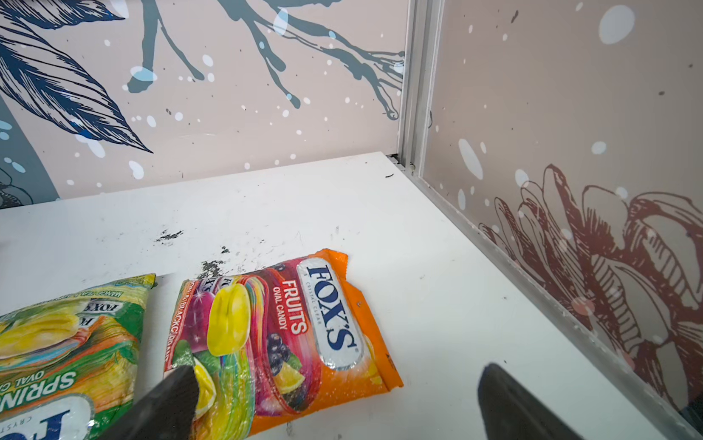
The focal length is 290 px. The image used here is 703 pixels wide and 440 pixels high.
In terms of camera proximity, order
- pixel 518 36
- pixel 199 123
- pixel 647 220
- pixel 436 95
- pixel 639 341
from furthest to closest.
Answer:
1. pixel 436 95
2. pixel 199 123
3. pixel 518 36
4. pixel 639 341
5. pixel 647 220

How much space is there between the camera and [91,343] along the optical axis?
19.3 cm

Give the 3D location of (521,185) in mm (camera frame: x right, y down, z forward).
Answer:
(190, -36, 331)

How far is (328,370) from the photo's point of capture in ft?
0.620

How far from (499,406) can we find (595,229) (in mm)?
250

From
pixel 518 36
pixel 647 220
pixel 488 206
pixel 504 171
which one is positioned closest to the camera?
pixel 647 220

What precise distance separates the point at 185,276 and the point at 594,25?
0.411 metres

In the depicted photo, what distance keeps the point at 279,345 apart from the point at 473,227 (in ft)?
1.103

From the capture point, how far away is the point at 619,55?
21.8 cm

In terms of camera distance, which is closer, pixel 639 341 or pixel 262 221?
pixel 639 341

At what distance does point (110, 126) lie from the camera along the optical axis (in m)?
0.393

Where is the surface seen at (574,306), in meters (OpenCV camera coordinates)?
(0.224, 0.081, 0.303)

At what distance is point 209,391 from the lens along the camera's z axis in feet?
0.564

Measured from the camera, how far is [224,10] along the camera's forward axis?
0.372m

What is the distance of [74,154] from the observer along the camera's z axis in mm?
394

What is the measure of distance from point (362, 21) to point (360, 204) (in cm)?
26.2

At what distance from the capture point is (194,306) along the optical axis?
0.683ft

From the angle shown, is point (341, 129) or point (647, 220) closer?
point (647, 220)

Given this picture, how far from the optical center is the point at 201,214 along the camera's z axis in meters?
0.373

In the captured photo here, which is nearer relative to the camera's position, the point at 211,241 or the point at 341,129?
the point at 211,241

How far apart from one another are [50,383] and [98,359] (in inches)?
0.93

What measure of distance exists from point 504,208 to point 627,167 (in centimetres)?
13.7

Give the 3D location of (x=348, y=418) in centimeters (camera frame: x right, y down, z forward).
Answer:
(-0.3, 12.0, 18.9)
